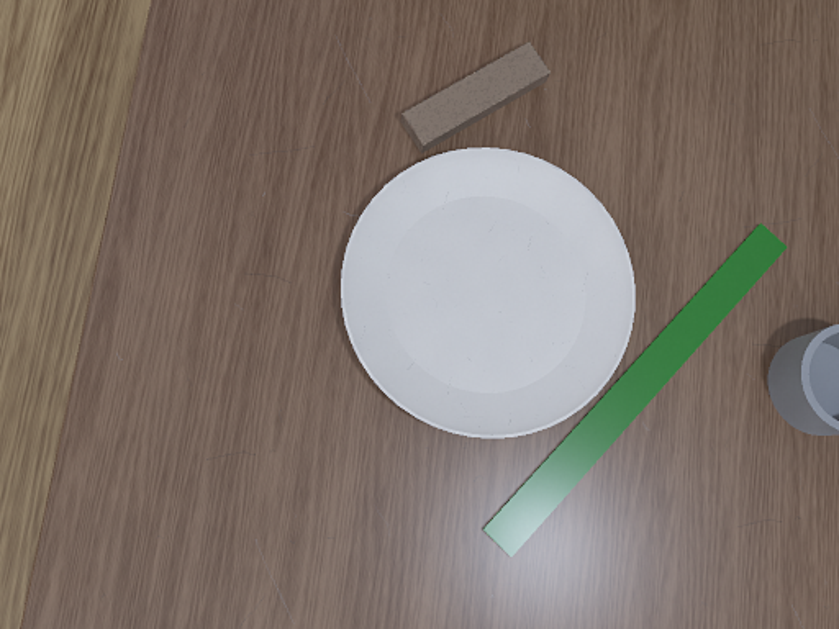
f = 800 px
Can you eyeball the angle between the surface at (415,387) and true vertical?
Around 68 deg.
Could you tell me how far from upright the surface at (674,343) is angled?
Around 90 deg.
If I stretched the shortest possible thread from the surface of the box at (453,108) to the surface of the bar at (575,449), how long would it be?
Around 7in.
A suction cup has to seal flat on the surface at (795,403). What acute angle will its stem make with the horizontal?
Around 2 deg.
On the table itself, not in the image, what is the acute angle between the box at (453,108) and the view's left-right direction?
Around 32 deg.
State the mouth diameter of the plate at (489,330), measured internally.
Around 7in.
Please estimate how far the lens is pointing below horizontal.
Around 79 deg.
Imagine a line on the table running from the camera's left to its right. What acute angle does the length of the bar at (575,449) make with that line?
Around 46 deg.
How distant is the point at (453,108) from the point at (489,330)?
Around 6in.
